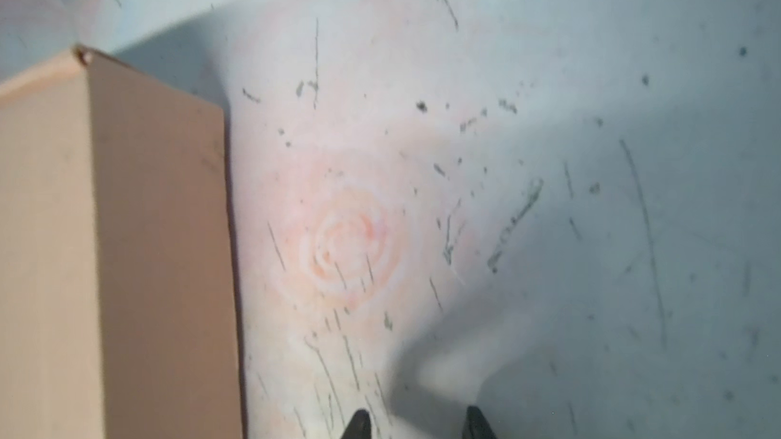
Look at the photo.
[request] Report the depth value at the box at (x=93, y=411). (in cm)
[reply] Approx. 8.6 centimeters.
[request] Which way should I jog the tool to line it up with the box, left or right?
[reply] Left.
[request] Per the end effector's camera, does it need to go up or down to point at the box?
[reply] Up.
